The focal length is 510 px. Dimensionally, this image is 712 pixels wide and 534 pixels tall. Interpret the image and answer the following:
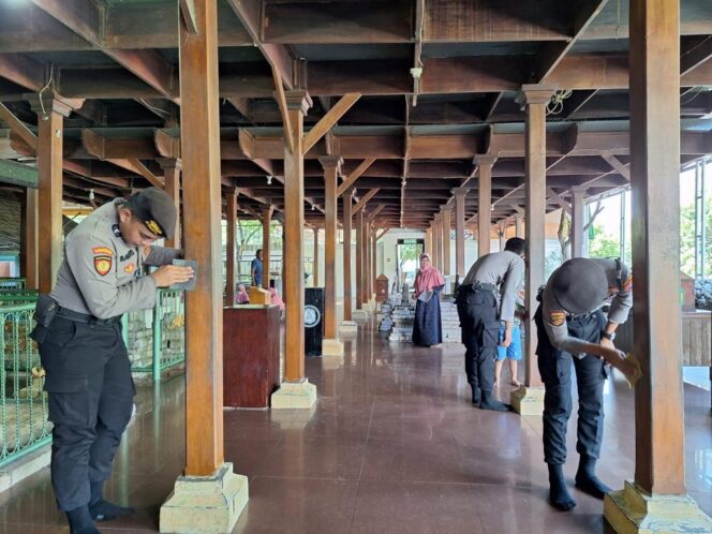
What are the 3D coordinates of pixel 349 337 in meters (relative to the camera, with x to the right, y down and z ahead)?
(-0.14, 1.43, 10.30)

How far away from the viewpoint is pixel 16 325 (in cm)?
336

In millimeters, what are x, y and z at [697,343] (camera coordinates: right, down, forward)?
(3792, 851, 5629)

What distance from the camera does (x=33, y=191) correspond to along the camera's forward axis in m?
8.59

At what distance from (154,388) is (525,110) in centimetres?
493

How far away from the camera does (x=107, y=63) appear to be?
16.9 ft

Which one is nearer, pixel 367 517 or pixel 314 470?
pixel 367 517

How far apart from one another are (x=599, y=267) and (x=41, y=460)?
3800 mm

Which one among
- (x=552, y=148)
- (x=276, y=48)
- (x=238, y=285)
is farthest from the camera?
(x=238, y=285)

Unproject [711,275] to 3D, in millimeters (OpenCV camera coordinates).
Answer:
(9768, 221, 13930)

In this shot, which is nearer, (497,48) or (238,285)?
(497,48)

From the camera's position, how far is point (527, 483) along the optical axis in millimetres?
3254

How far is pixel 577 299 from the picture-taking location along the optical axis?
2812 mm

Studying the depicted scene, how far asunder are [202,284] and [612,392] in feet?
15.8

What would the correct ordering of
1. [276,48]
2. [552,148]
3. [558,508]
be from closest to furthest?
[558,508] → [276,48] → [552,148]

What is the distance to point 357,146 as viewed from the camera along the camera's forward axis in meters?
8.09

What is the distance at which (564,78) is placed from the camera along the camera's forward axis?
4918 mm

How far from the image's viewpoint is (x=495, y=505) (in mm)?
2939

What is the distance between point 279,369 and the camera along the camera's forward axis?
537 cm

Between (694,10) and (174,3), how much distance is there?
162 inches

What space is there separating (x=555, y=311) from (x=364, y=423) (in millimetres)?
2252

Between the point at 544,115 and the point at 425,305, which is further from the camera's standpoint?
the point at 425,305

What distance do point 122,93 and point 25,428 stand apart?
3306mm
